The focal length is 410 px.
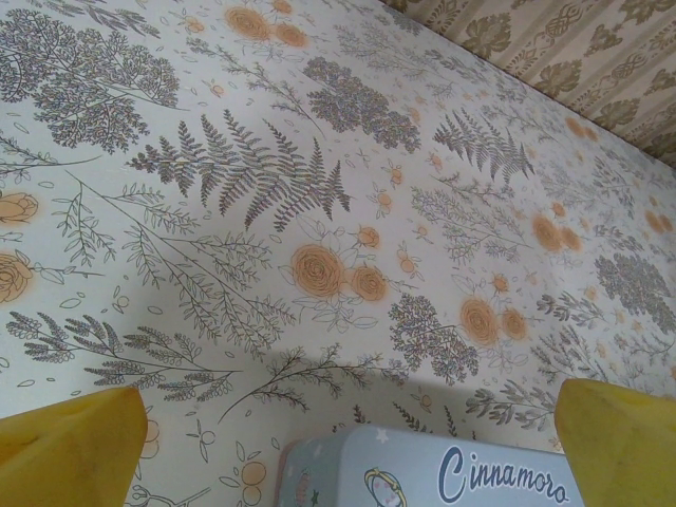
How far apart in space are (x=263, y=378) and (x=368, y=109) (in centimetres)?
27.0

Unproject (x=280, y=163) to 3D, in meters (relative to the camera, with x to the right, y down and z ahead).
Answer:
(-0.046, -0.069, 0.312)

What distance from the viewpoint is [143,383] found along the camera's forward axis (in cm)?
20.7

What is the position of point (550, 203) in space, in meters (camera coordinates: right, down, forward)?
(0.246, -0.060, 0.481)

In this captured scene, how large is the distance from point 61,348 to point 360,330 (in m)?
0.172

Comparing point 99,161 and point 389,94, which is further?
point 389,94

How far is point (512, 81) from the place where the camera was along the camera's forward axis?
0.577 meters

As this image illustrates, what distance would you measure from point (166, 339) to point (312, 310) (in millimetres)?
91

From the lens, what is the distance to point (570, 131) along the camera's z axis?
1.971ft

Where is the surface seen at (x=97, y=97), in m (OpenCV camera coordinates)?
(-0.158, -0.101, 0.264)

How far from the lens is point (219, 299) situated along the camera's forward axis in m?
0.245

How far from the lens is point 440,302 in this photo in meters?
0.329

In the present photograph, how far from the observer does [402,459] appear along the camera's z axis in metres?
0.174

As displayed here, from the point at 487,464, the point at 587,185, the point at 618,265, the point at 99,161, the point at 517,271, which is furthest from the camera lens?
the point at 587,185

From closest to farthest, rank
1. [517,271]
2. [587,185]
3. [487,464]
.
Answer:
[487,464]
[517,271]
[587,185]

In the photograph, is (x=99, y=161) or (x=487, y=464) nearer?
(x=487, y=464)

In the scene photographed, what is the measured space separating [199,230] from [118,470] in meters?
0.188

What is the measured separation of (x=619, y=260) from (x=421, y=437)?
44.8cm

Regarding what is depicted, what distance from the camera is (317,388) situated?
0.250m

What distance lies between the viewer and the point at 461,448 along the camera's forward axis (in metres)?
0.190

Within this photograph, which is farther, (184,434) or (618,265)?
(618,265)

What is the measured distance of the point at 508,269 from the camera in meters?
0.389

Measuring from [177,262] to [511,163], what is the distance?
394 mm
